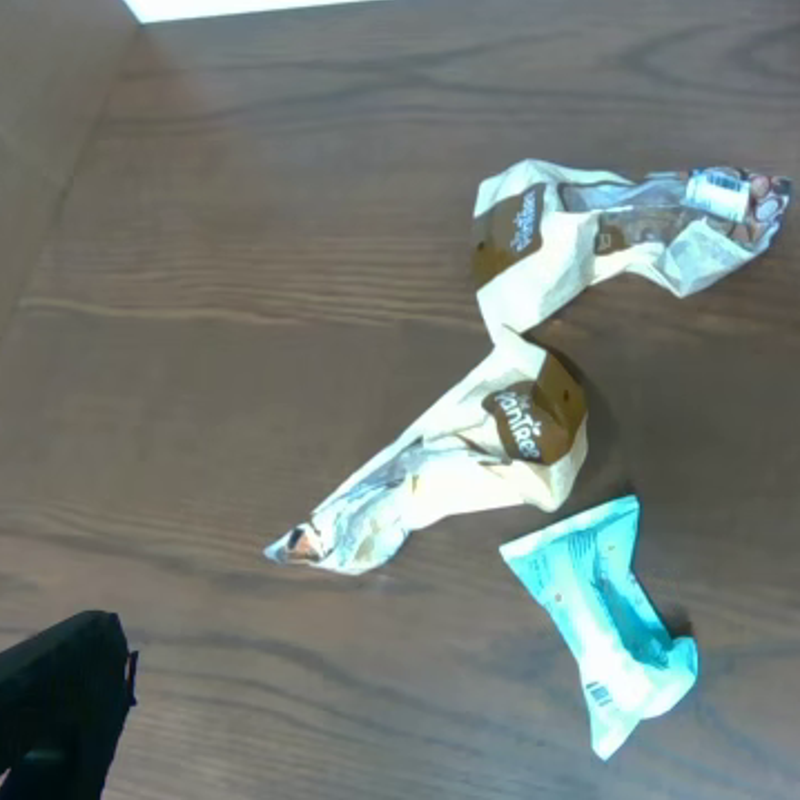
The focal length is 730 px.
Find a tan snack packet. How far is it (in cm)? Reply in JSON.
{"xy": [489, 453], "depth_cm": 43.5}
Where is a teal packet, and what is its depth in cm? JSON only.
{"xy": [571, 558], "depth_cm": 39.8}
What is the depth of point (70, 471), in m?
0.56
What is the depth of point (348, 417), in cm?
51.8
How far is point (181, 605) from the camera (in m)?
0.50
